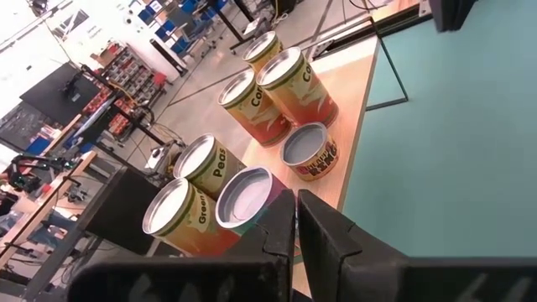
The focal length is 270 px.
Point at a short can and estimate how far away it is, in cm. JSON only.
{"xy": [310, 155], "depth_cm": 30.7}
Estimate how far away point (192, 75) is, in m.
5.34
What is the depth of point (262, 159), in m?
0.41
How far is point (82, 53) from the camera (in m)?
4.54
